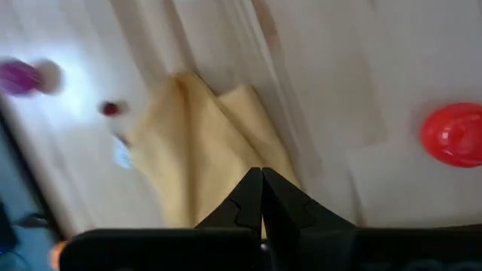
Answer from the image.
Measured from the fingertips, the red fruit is 18.8 cm away.
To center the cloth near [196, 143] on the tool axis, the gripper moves 6.4 cm left and 4.7 cm down.
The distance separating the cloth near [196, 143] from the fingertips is 18.5 cm.
